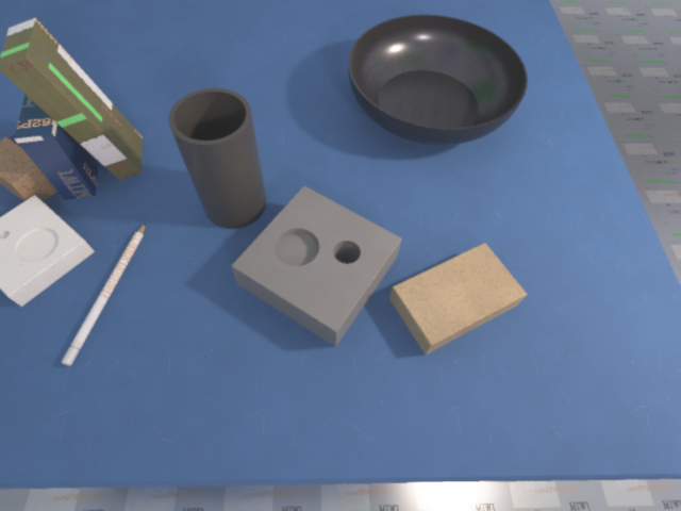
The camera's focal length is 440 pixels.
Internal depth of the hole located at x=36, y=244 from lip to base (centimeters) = 0.3
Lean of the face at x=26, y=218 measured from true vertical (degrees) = 90
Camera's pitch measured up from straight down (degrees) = 31
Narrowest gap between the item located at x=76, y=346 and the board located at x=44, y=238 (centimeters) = 3.1
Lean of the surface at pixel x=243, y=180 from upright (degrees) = 1
